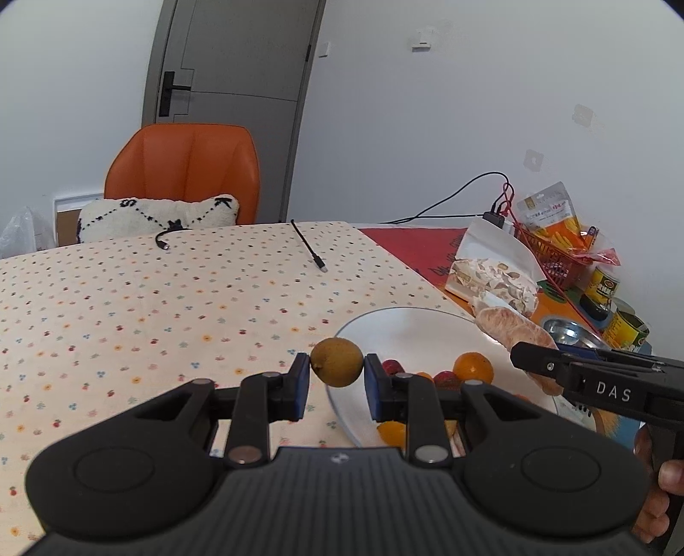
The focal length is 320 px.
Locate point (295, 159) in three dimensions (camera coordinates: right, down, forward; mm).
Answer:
(-261, -748, 1777)

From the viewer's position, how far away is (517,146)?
0.74 meters

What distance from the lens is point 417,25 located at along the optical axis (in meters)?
0.89

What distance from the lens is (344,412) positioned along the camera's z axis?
0.20 m

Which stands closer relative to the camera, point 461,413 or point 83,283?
point 461,413

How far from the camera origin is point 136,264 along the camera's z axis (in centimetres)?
36.5

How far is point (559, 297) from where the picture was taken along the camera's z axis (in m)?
0.56

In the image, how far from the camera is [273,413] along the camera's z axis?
0.10 metres

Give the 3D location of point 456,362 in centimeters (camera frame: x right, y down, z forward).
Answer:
(10.7, 6.9, 27.0)

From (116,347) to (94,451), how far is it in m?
0.24

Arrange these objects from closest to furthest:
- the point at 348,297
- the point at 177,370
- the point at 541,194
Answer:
the point at 177,370
the point at 348,297
the point at 541,194

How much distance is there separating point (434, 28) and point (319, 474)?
4.275ft

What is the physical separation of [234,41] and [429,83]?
41.59 inches

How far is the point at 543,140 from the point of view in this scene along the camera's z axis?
66.5cm

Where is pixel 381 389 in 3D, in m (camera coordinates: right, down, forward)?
(0.015, 0.037, 0.109)

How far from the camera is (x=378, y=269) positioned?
0.48 m

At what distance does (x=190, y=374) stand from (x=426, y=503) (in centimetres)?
24.1

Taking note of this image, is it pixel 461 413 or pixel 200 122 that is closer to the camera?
pixel 461 413

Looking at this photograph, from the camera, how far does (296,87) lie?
5.098 feet

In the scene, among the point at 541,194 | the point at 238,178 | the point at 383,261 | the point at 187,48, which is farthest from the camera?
the point at 187,48

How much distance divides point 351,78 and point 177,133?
0.88 metres

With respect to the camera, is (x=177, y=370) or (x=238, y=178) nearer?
(x=177, y=370)

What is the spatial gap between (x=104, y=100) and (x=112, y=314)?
148.2 centimetres
